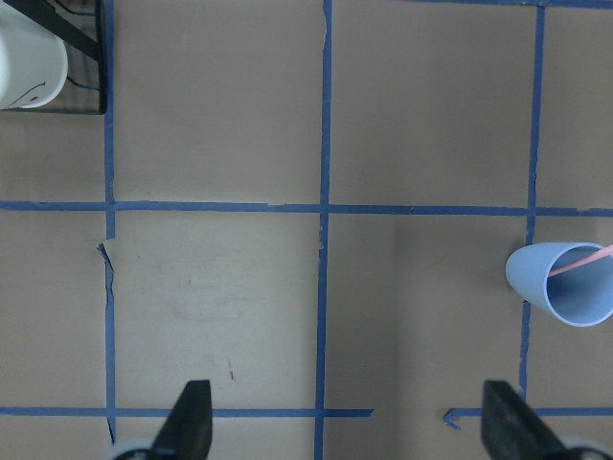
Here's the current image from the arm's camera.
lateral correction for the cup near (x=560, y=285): Right
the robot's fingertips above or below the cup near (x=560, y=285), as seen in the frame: Below
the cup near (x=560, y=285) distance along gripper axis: 34.0 centimetres
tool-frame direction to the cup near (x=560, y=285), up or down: Down
